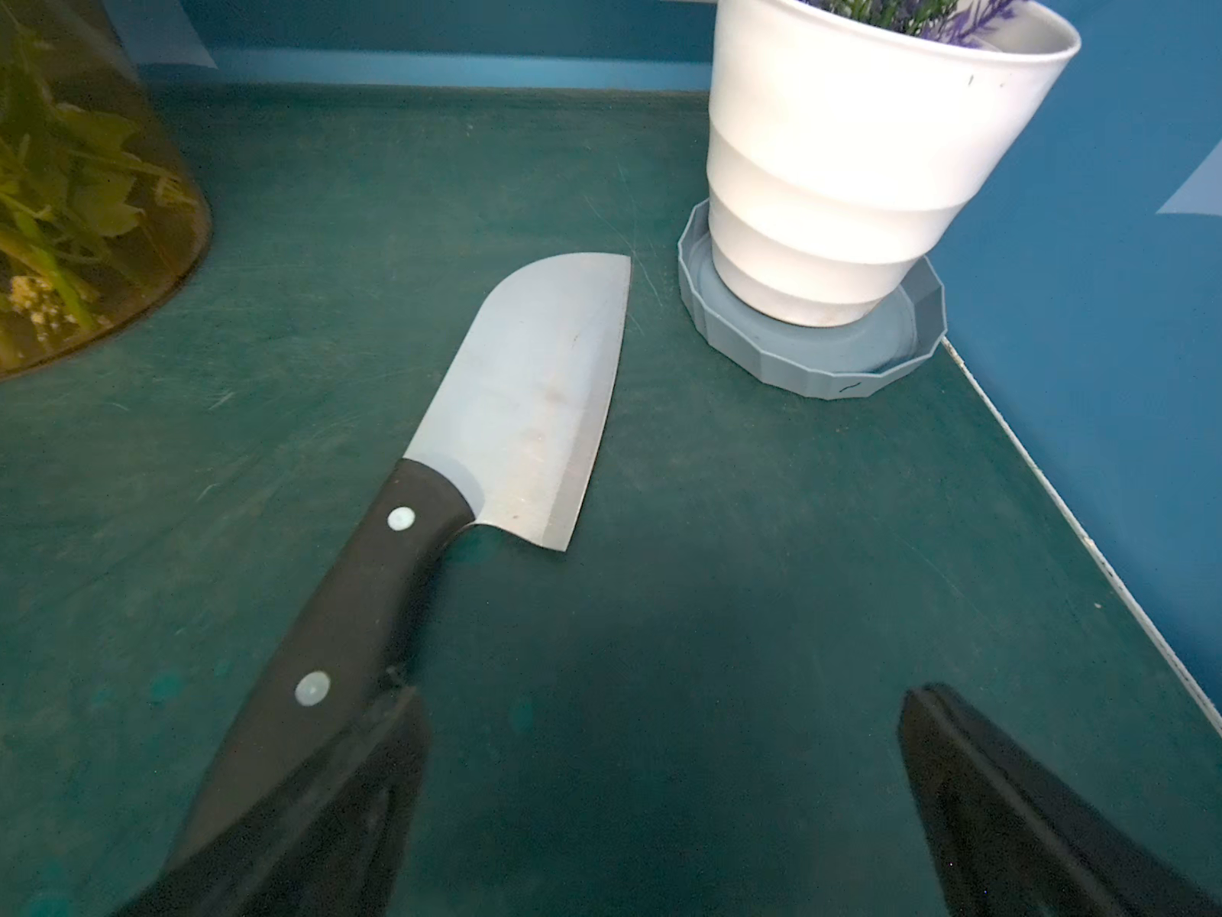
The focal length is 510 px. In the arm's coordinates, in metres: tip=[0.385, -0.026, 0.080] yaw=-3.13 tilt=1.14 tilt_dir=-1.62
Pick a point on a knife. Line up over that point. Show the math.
Knife: at (503, 447)
Spot straight below the gripper: (636, 792)
Gap right in the image ≈ -0.056 m
Gap up in the image ≈ 0.105 m
Image right, in the arm's axes = (cos(yaw), sin(yaw)) = (cos(-3.13), sin(-3.13)) = (-1.000, -0.012)
Image up, in the arm's axes = (-sin(yaw), cos(yaw)) = (0.012, -1.000)
Move = gap right × image right + gap up × image up = -0.056 × (-1.000, -0.012) + 0.105 × (0.012, -1.000) = (0.057, -0.104) m
Target = tip + move = (0.385, -0.026) + (0.057, -0.104) = (0.442, -0.130) m
Length of the move = √(0.057² + (-0.104)²) = 0.119 m
Lined up to begin with (within 0.02 m)? 0.119 ≥ 0.02, so no
